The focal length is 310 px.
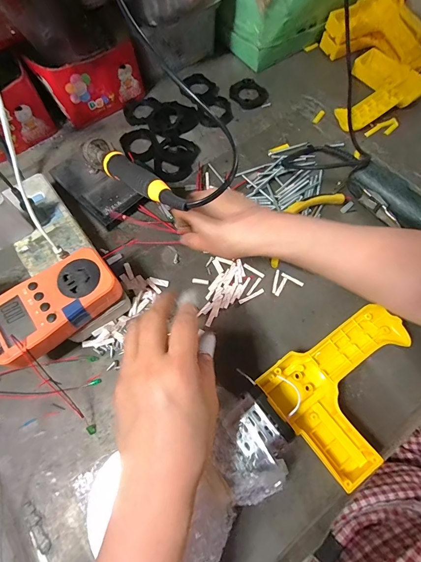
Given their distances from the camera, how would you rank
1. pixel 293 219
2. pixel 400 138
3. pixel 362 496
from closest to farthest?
pixel 293 219 → pixel 362 496 → pixel 400 138

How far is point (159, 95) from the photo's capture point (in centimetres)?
49.3

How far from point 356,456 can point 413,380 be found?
104mm

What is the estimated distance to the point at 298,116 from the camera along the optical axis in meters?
0.48

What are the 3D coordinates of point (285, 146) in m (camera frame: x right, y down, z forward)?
(0.110, -0.198, 0.452)

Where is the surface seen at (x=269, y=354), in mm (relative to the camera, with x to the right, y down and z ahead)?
(65, 80, 335)

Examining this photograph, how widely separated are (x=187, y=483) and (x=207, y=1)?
61.9 cm

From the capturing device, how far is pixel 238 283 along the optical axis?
366 mm

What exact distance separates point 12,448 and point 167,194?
0.958 feet

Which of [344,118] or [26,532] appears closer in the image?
[26,532]

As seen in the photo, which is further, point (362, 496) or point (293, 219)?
point (362, 496)

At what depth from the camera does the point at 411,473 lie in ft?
1.14

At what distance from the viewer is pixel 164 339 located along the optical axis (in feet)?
0.72

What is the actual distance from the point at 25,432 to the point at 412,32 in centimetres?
78.4

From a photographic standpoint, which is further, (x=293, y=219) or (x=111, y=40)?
(x=111, y=40)

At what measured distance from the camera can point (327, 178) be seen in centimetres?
42.9

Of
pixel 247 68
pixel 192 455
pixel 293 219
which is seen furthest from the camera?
pixel 247 68

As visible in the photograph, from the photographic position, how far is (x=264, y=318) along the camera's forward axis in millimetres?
349

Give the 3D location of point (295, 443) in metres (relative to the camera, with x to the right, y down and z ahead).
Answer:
(0.084, 0.160, 0.301)

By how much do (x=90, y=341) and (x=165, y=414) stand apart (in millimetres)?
182

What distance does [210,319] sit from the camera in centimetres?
34.9

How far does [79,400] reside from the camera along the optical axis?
315 mm

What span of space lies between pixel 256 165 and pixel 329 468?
37.7 centimetres
